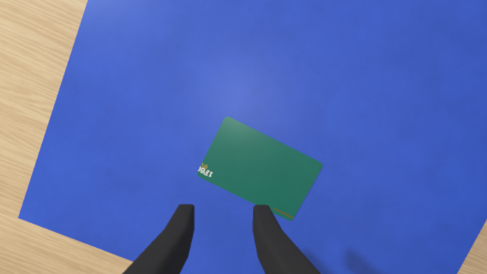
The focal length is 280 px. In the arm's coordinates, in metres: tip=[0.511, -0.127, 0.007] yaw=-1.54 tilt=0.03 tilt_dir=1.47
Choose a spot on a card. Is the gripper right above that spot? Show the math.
Card: pixel (259, 168)
Going straight down, the gripper lands at: (228, 161)
Gap right in the image ≈ 0.024 m
Gap up in the image ≈ -0.006 m
Image right, in the arm's axes = (cos(yaw), sin(yaw)) = (cos(-1.54), sin(-1.54)) = (0.031, -1.000)
Image up, in the arm's axes = (-sin(yaw), cos(yaw)) = (1.000, 0.031)
Move = gap right * image right + gap up * image up = 0.024 * (0.031, -1.000) + (-0.006) * (1.000, 0.031) = (-0.005, -0.024) m
Goal = tip + move = (0.511, -0.127) + (-0.005, -0.024) = (0.506, -0.151) m
Length of the move = sqrt((-0.005)^2 + (-0.024)^2) = 0.025 m
Lined up (within 0.02 m)? 0.025 >= 0.02, so no
